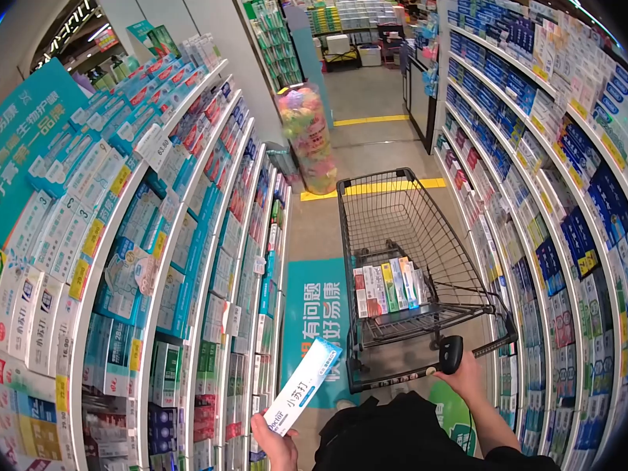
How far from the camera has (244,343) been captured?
1.105 meters

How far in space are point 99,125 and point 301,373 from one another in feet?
2.823

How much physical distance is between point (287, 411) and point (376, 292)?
2.523ft

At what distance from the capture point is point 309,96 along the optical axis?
1.374 metres

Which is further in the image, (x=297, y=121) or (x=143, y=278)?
(x=297, y=121)

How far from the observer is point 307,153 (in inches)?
66.71

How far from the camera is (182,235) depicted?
76.7cm

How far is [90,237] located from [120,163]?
23.4 centimetres

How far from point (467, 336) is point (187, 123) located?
189.9 cm

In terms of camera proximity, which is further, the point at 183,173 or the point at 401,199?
the point at 401,199

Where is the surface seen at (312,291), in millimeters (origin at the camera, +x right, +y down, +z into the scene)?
(-7, 389, 1652)

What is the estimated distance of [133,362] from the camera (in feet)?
1.458

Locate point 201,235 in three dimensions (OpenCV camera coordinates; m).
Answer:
(-0.444, -0.001, 0.886)

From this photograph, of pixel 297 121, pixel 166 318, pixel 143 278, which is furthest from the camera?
pixel 297 121

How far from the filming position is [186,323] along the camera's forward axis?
28.17 inches

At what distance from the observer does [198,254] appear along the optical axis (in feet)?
2.756

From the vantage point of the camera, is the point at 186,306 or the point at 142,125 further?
the point at 186,306

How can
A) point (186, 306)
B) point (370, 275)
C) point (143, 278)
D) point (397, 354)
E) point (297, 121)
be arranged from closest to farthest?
point (143, 278)
point (186, 306)
point (370, 275)
point (397, 354)
point (297, 121)

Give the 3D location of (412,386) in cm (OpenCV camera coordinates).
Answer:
(58.7, 87.1, 112.0)

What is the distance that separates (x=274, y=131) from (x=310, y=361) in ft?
5.459

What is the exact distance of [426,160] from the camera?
2.107 metres

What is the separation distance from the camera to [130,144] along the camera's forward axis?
20.49 inches

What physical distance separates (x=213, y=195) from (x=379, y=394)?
1423mm
